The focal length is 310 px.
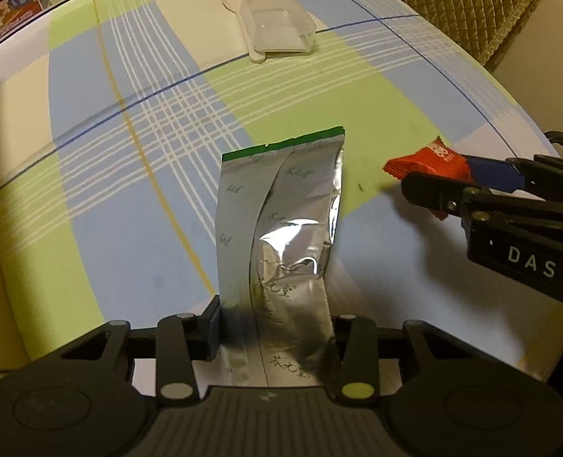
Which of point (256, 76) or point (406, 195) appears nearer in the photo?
point (406, 195)

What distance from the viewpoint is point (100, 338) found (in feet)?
0.264

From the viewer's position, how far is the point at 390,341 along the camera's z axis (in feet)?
0.297

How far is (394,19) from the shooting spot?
30.1cm

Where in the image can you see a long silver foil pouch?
(283, 228)

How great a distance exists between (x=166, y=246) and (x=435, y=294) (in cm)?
17.8

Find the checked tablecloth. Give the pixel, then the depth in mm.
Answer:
(146, 129), 215 mm

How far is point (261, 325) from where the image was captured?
0.362 feet

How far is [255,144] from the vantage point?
8.50 inches

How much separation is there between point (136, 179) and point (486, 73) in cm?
40.1

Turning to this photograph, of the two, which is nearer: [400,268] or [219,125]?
[400,268]

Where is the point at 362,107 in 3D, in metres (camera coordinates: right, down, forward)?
(0.068, -0.100, 0.237)

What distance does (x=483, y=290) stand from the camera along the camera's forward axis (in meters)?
0.189

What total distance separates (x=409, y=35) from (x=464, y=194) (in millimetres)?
281

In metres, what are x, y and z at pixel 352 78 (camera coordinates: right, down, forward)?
(0.065, -0.135, 0.250)

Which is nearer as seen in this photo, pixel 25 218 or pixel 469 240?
pixel 469 240

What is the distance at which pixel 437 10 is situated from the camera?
58.3 centimetres

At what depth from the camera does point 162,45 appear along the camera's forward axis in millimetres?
251

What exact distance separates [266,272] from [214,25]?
282 millimetres
